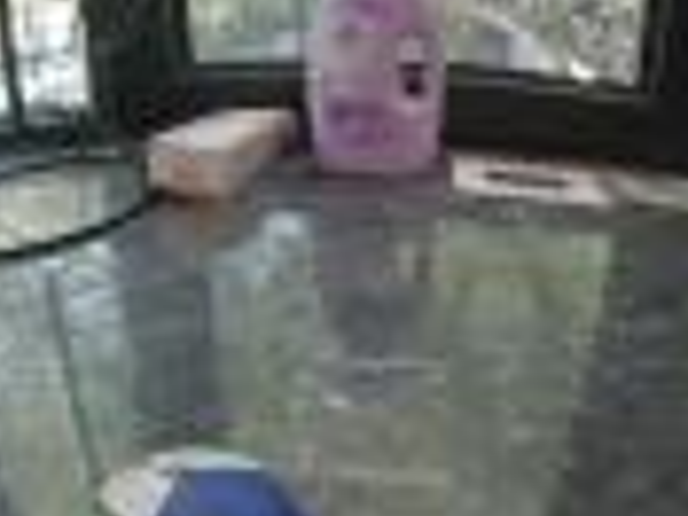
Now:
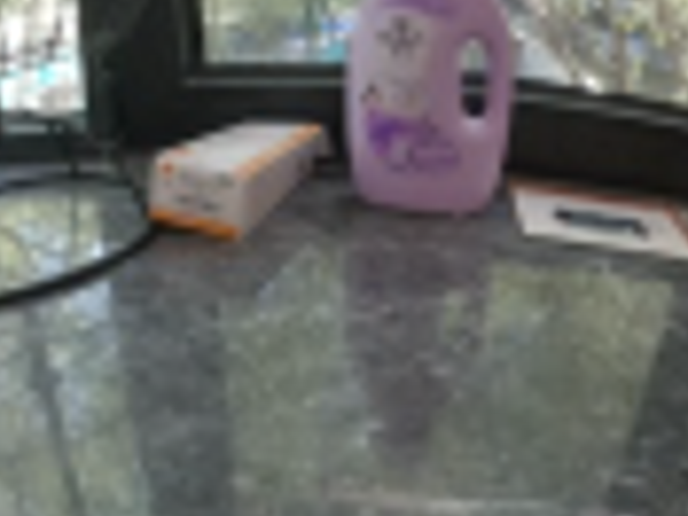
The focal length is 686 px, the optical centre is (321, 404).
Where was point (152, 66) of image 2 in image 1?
[148, 66]
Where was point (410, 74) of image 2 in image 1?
[356, 65]
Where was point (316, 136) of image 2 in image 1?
[285, 119]
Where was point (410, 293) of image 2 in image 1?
[354, 235]
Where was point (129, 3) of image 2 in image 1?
[126, 14]
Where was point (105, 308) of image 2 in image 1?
[113, 260]
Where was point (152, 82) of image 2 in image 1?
[148, 79]
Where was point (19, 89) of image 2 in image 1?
[32, 87]
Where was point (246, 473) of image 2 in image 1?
[220, 350]
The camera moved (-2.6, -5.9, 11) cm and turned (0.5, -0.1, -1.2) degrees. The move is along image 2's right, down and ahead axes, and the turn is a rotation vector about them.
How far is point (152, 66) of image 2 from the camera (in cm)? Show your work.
Same point in image 1: (148, 66)
Lens distortion: too large to triangulate
Estimated depth ≈ 59.0 cm
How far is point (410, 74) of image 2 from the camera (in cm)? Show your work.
Same point in image 1: (356, 65)
Lens distortion: too large to triangulate
Estimated depth ≈ 46.8 cm
